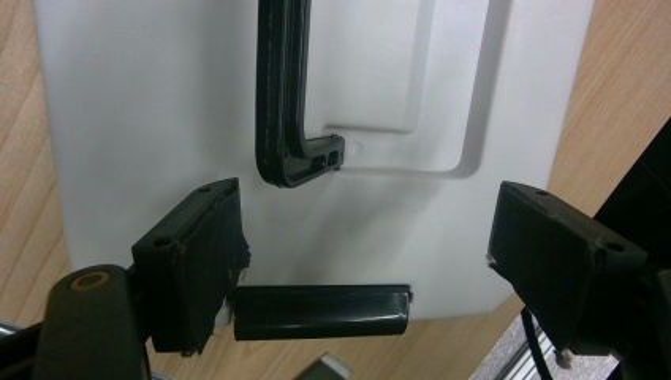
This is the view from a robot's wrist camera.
1. real length of the black clip at (x=320, y=311)? Use cm. Digits only.
6.9
2. Is the black clip at (x=320, y=311)'s width under 0.9 cm? (yes/no)
no
3. How much distance separates the camera from the black plastic carrying handle at (x=282, y=95)? Use cm. Digits only.
7.2
4. i need the depth for the black clip at (x=320, y=311)
Use cm. Digits only.
13.3
